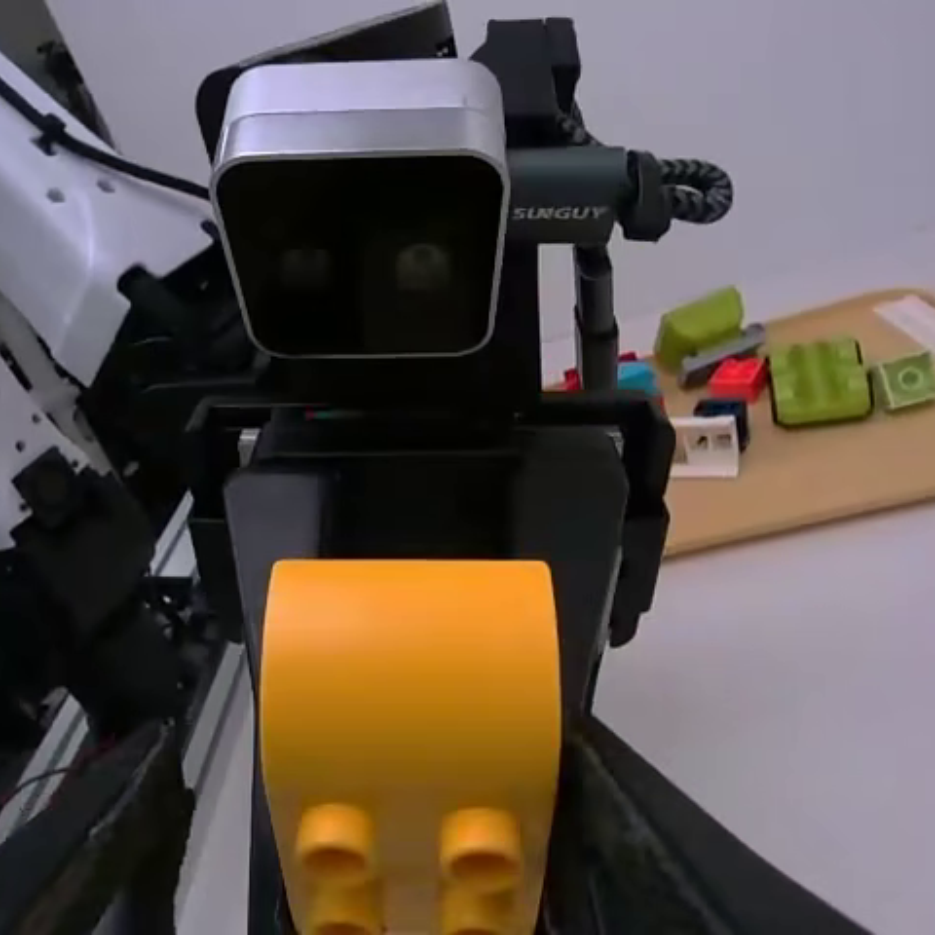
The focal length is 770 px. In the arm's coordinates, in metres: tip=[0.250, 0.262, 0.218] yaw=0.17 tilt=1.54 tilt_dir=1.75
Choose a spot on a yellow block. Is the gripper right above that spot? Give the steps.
Yellow block: pixel (410, 673)
Going straight down, the gripper lands at: (372, 756)
Gap right in the picture ~ 0.011 m
Gap up in the picture ~ -0.007 m, ignoring height (the point only appears above the landing spot because of the viewpoint)
Picture right, in the arm's axes = (cos(yaw), sin(yaw)) = (cos(0.17), sin(0.17)) = (0.986, 0.169)
Picture up, in the arm's axes = (-sin(yaw), cos(yaw)) = (-0.169, 0.986)
Move = gap right * picture right + gap up * picture up = 0.011 * (0.986, 0.169) + (-0.007) * (-0.169, 0.986) = (0.012, -0.005) m
New position = tip + move = (0.250, 0.262) + (0.012, -0.005) = (0.262, 0.257) m
Length of the move = sqrt(0.012**2 + (-0.005)**2) = 0.013 m
Lined up (within 0.02 m)? 0.013 < 0.02, so yes
